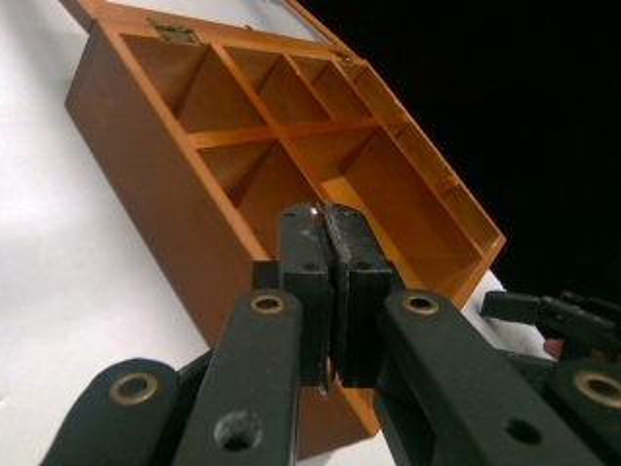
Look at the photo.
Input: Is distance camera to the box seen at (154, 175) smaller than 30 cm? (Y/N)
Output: Y.
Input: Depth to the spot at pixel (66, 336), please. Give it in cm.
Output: The camera is 14.4 cm from the spot at pixel (66, 336).
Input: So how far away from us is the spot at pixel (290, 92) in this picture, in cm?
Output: 27.4 cm, roughly.
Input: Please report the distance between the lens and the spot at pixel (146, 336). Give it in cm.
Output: The depth is 16.4 cm.
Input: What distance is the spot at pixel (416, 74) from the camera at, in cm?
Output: I'd estimate 106.5 cm.
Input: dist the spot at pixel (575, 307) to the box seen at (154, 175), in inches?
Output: Estimated: 13.3 in.
